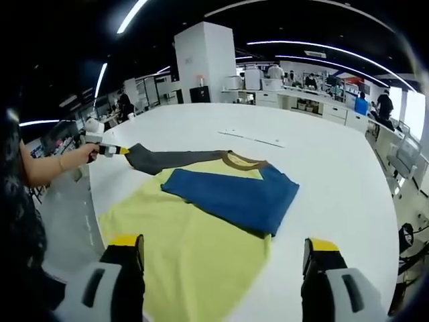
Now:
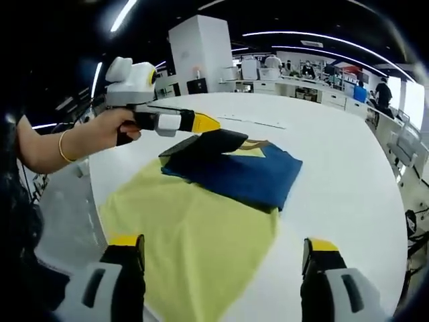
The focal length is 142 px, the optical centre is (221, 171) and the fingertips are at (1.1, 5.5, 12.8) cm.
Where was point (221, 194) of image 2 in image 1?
[217, 216]
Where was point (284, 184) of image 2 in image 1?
[279, 208]
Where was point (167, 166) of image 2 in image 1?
[167, 184]
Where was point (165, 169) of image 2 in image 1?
[165, 186]
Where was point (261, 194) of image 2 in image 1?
[256, 218]
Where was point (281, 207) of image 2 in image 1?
[274, 233]
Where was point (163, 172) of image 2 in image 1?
[163, 189]
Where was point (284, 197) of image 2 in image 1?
[278, 223]
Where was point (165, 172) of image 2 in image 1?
[164, 189]
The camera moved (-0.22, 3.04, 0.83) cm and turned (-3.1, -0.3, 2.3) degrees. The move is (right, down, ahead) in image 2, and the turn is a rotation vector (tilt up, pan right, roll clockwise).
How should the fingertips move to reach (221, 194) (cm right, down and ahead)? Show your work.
In image 1: (217, 216)
Lens distortion: too large to triangulate
Estimated depth ≈ 25.7 cm
Right of the camera = (x - centre x) * depth / focal length = (221 - 221) * 25.7 / 142 = 0.0 cm
Down from the camera = (y - centre y) * depth / focal length = (194 - 171) * 25.7 / 142 = 4.2 cm
From the fingertips = (right, down, depth) - fingertips = (0.0, 4.2, 25.7) - (1.1, 5.5, 12.8) = (-1.1, -1.3, 12.9) cm
Between the fingers? no
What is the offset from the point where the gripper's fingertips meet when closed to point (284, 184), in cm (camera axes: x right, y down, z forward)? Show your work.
In image 1: (279, 208)
Lens distortion: too large to triangulate
Estimated depth ≈ 24.0 cm
Right of the camera ≈ 11.5 cm
Down from the camera ≈ 2.3 cm
From the fingertips = (right, down, depth) - fingertips = (11.5, 2.3, 24.0) - (1.1, 5.5, 12.8) = (10.4, -3.2, 11.2) cm
Between the fingers? no
